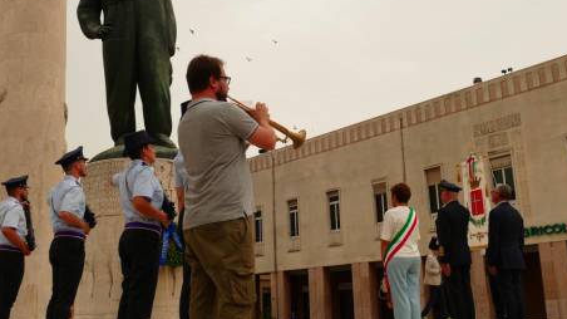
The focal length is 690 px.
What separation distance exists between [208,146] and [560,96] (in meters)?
22.9

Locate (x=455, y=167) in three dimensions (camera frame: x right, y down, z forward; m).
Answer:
(6.84, 0.32, 27.32)

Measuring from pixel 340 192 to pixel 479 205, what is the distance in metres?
13.1

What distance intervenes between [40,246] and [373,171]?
17664 millimetres

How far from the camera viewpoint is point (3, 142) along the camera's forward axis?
16.3 m

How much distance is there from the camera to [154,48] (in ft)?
32.0

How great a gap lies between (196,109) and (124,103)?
612 cm

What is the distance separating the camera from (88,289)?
9.71m

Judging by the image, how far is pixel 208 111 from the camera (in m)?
3.87

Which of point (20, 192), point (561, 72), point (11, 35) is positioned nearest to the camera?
point (20, 192)

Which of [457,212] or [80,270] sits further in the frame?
[457,212]

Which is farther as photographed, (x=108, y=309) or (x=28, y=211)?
(x=108, y=309)

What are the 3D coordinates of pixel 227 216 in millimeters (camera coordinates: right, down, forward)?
(-302, 308, 3725)

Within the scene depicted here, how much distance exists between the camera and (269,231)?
3703 cm

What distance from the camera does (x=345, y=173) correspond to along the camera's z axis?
3254 centimetres

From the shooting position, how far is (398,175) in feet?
98.2

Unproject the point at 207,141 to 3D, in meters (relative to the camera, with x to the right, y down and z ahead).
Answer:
(-0.43, -0.10, 3.86)

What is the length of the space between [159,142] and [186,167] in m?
5.97

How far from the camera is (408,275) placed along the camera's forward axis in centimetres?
740

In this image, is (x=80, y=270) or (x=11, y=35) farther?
(x=11, y=35)

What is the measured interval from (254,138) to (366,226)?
1100 inches

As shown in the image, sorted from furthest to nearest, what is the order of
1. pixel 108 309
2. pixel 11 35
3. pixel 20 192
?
pixel 11 35 → pixel 108 309 → pixel 20 192

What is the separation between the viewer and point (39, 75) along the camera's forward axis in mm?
16710
